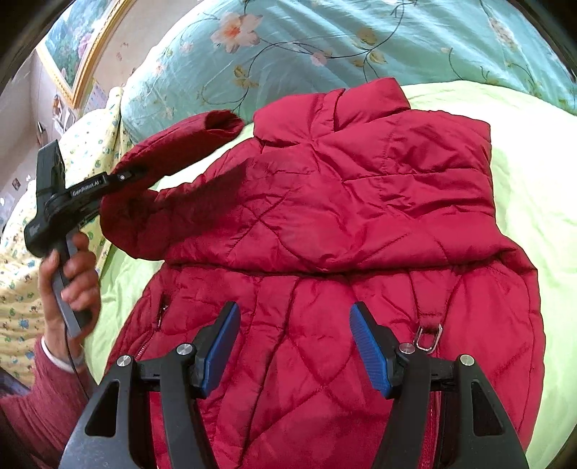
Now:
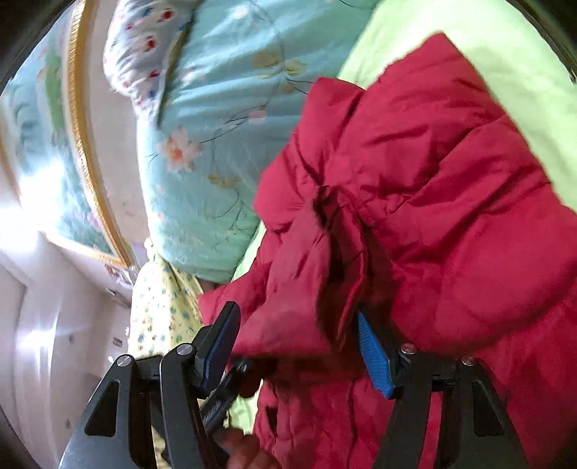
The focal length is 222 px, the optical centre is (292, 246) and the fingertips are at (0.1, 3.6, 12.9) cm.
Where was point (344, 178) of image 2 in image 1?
[379, 135]
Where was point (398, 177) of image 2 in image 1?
[419, 159]
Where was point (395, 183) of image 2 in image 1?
[414, 160]
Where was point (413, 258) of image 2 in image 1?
[397, 205]
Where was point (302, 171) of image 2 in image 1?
[328, 115]
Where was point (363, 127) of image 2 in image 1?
[419, 123]
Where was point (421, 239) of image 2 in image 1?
[410, 197]
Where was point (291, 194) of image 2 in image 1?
[302, 123]
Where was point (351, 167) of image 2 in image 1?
[391, 133]
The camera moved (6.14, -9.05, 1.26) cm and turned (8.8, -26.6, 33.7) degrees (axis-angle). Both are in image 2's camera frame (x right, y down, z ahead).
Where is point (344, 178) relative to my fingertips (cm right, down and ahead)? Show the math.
Match in image 1: (379, 135)
Lens distortion: too large to triangulate
Estimated depth ~ 14.9 cm
Right of the camera ~ 3.7 cm
Down from the camera ~ -4.9 cm
From the fingertips = (right, down, depth) - fingertips = (3.7, -4.9, 14.9) - (0.1, 3.6, 12.9) = (3.6, -8.5, 2.0) cm
Is that point where the fingertips would close? no
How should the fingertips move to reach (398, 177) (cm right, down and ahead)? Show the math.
Match in image 1: (419, 159)
Lens distortion: too large to triangulate
Estimated depth ~ 11.5 cm
Right of the camera ~ 6.2 cm
Down from the camera ~ -4.1 cm
From the fingertips = (right, down, depth) - fingertips = (6.2, -4.1, 11.5) - (0.1, 3.6, 12.9) = (6.1, -7.7, -1.4) cm
Is that point where the fingertips would close? no
